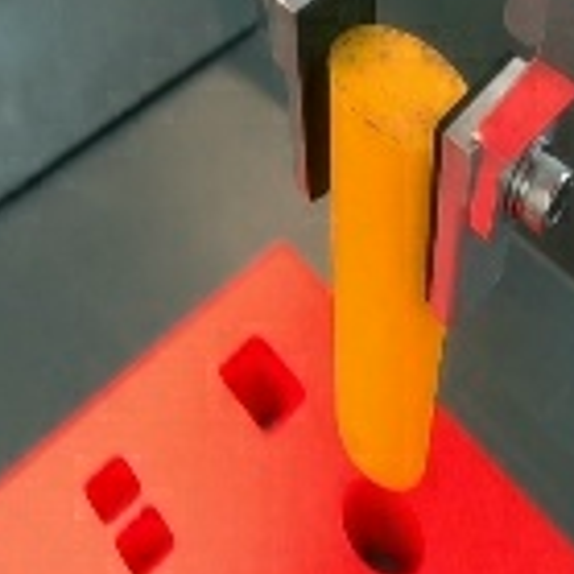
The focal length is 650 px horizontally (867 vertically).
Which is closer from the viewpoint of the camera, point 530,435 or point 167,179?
point 530,435

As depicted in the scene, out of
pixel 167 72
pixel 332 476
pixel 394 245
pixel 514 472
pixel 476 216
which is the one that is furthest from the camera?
pixel 167 72

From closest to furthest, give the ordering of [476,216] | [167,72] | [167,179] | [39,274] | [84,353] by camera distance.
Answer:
1. [476,216]
2. [84,353]
3. [39,274]
4. [167,179]
5. [167,72]

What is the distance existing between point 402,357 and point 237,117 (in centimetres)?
32.6

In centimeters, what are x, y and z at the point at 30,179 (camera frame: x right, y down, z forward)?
(-16.7, -5.2, 45.1)

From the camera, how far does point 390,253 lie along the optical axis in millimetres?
143

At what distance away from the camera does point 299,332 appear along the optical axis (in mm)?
299

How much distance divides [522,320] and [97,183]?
279mm

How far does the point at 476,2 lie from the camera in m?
0.36

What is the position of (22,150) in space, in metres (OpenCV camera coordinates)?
(-0.171, -0.066, 0.448)

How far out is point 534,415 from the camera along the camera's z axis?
1.040 ft

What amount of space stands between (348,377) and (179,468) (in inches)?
4.61

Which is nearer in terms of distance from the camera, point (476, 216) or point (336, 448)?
point (476, 216)

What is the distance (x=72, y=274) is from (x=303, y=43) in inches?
11.69

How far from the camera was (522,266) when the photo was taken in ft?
1.21

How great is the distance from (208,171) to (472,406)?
0.699 ft

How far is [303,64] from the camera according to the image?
14.0 cm

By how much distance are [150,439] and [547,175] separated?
208 mm

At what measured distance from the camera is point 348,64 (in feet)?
0.45

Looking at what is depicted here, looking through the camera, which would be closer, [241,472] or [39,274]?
[241,472]

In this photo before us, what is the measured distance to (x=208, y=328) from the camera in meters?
0.31

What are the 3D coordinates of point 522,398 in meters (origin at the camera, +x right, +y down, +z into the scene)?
(0.123, 0.043, 0.323)

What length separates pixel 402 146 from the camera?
0.13 meters
